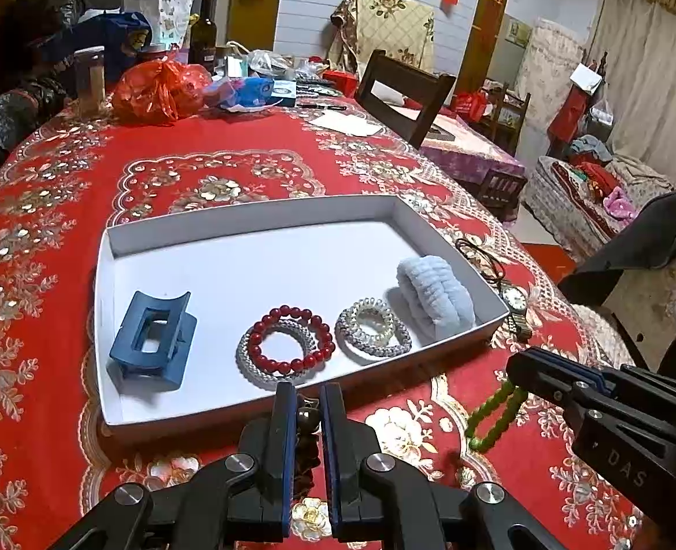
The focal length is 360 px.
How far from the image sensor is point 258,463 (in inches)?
2.83

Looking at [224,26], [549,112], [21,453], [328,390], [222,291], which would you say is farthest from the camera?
[549,112]

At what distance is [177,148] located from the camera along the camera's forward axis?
20.73 inches

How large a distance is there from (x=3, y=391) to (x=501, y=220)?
2.171 metres

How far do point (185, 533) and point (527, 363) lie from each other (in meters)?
0.179

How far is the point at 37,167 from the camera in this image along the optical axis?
0.436m

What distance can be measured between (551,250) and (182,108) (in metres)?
2.461

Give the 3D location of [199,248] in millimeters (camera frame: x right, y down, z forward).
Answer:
(-138, -28, 339)

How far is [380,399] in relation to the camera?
0.256m

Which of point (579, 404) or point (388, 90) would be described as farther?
point (388, 90)

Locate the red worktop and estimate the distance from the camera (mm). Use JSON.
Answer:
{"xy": [37, 256], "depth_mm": 289}

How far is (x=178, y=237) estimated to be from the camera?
13.23 inches

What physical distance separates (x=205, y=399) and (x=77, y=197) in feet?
1.195

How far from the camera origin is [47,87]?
74.9 cm

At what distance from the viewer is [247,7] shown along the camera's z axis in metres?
2.044

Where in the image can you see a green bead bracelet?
(492,418)

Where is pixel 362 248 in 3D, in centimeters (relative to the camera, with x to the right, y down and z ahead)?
(2.7, -3.0, 39.2)

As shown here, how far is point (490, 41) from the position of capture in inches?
107.31

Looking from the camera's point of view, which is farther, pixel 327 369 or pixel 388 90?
pixel 388 90
